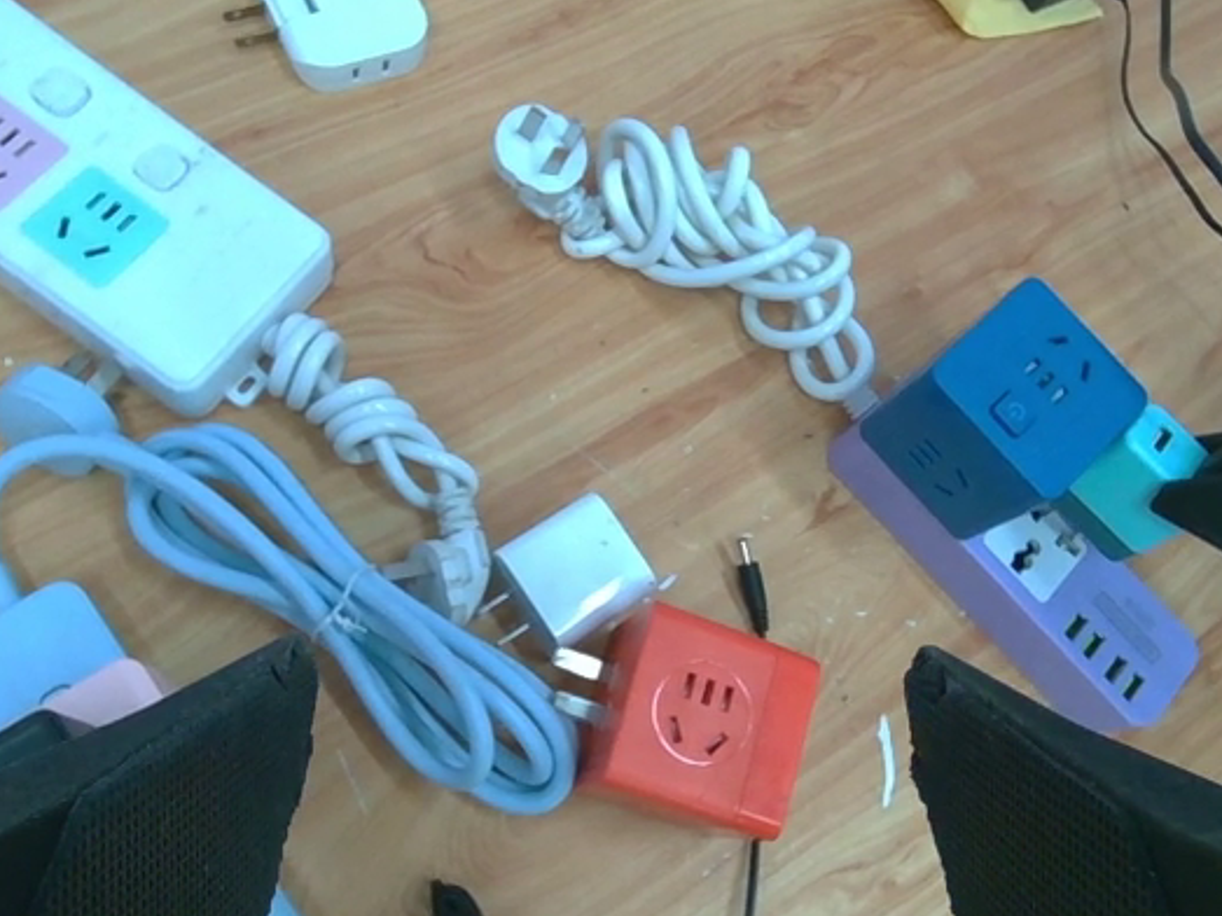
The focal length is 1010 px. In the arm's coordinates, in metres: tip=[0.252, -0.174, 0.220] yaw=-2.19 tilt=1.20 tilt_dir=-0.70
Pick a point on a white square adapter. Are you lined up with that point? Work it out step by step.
White square adapter: pixel (325, 12)
Spot straight below the gripper: (486, 756)
Offset right in the image ≈ -0.078 m
Offset up in the image ≈ 0.281 m
Image right, in the arm's axes = (cos(yaw), sin(yaw)) = (cos(-2.19), sin(-2.19)) = (-0.580, -0.814)
Image up, in the arm's axes = (-sin(yaw), cos(yaw)) = (0.814, -0.580)
Move = offset right × image right + offset up × image up = -0.078 × (-0.580, -0.814) + 0.281 × (0.814, -0.580) = (0.274, -0.099) m
New position = tip + move = (0.252, -0.174) + (0.274, -0.099) = (0.526, -0.273) m
Length of the move = √(0.274² + (-0.099)²) = 0.291 m
Lined up (within 0.02 m)? 0.291 ≥ 0.02, so no
